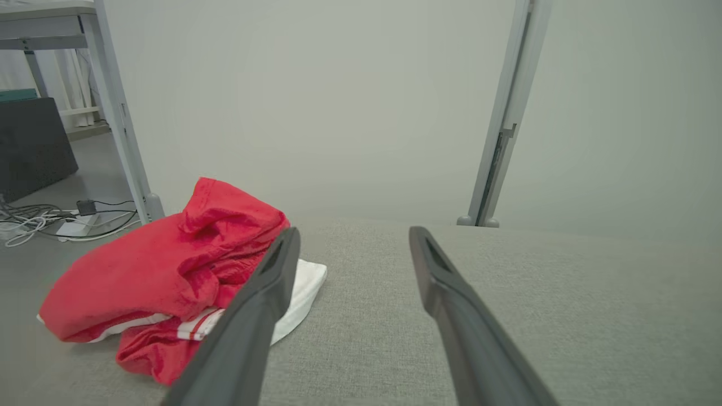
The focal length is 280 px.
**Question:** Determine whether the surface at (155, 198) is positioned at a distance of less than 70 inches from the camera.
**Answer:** Yes

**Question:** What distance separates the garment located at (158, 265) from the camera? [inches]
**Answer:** 9.3

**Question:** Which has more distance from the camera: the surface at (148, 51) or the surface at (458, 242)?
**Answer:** surface at (148, 51)

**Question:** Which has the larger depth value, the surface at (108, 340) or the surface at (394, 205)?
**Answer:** surface at (394, 205)

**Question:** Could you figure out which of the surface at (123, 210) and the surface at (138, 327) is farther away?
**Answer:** surface at (123, 210)

